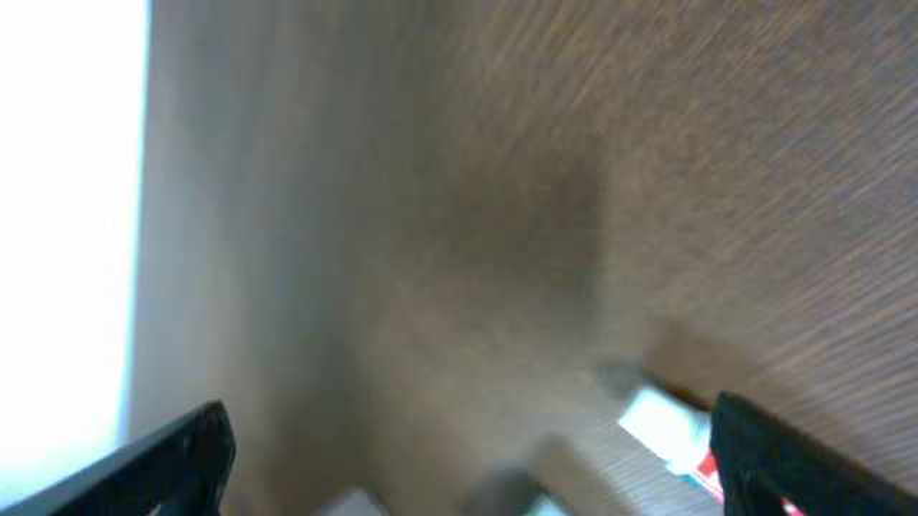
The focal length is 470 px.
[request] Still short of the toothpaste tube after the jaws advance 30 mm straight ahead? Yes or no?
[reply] Yes.
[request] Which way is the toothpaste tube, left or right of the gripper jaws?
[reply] right
